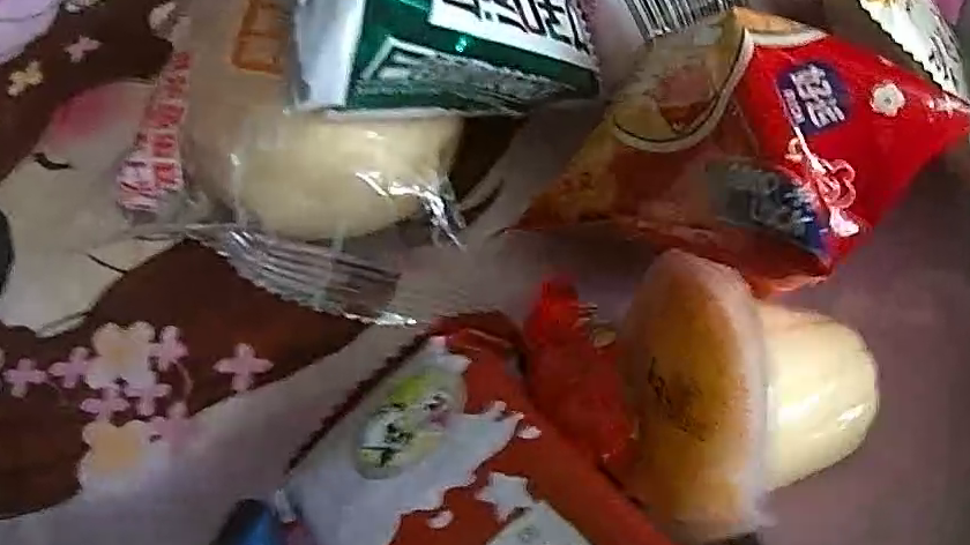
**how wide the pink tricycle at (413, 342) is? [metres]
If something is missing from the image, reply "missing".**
missing

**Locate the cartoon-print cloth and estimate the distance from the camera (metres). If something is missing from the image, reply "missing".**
(30, 340), 0.139m

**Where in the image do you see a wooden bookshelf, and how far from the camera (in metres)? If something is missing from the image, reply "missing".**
missing

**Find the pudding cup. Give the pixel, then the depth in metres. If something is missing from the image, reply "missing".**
(746, 397), 0.092m

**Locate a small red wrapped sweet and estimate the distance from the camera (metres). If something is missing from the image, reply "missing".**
(573, 368), 0.105m

